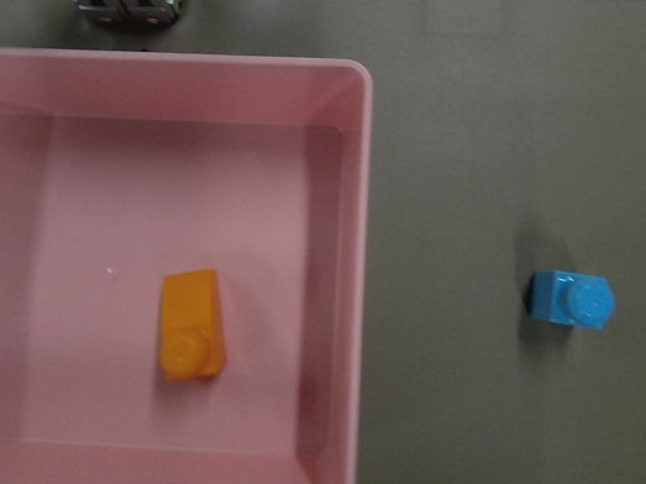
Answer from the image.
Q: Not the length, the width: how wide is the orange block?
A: Probably around 36 millimeters.
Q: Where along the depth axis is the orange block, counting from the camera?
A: The depth is 324 millimeters.
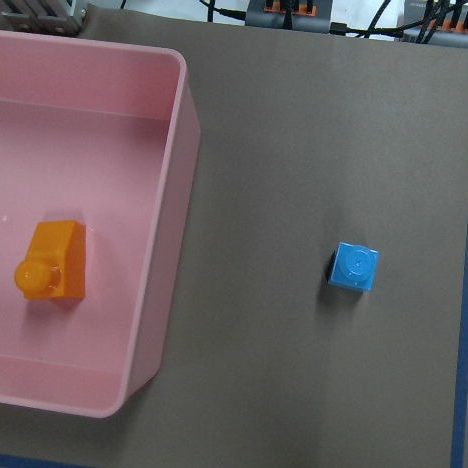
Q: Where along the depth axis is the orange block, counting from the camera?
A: The depth is 340 millimeters.
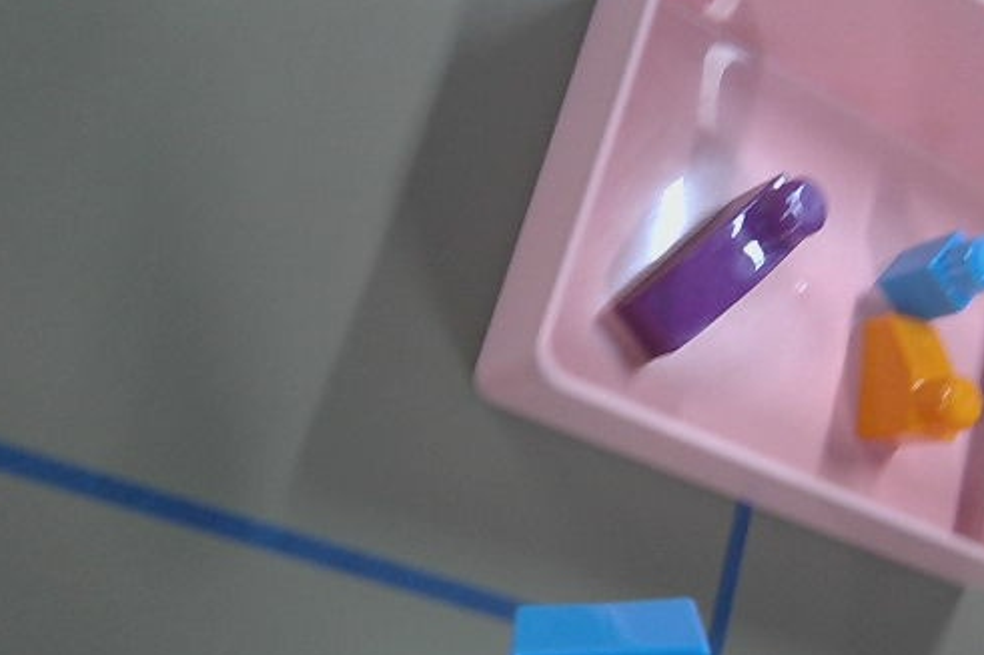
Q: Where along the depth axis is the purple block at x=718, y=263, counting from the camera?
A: The depth is 422 millimeters.
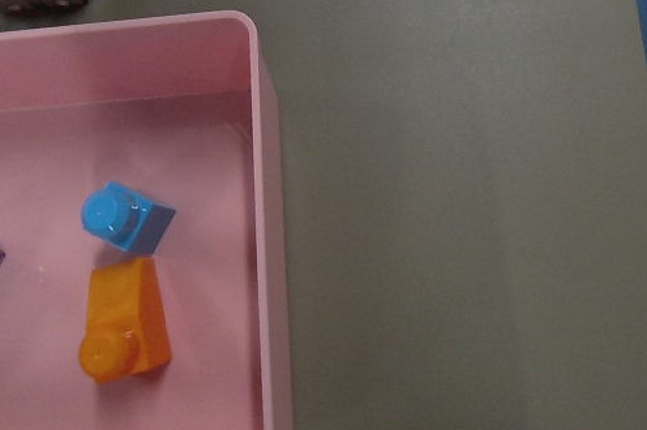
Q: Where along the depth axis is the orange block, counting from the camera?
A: The depth is 320 millimeters.
